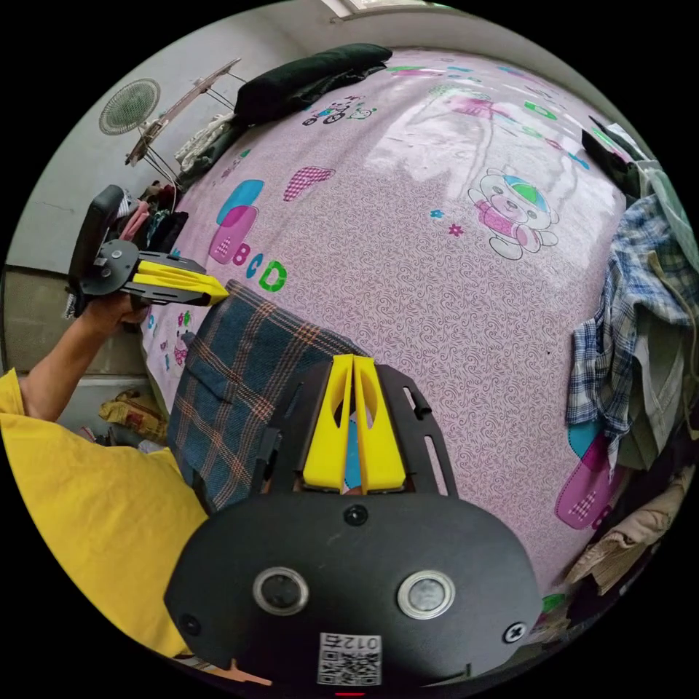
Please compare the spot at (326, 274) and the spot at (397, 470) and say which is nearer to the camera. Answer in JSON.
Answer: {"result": "spot at (397, 470)"}
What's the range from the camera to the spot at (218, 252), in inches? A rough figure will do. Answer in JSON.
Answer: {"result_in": 13}
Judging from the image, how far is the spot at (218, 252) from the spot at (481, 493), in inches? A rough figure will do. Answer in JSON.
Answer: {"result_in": 22}
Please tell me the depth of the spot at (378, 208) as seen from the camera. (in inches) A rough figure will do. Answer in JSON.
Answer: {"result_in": 8}
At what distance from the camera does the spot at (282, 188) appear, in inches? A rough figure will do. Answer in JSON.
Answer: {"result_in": 11}
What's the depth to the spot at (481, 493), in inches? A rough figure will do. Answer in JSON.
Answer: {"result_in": 6}
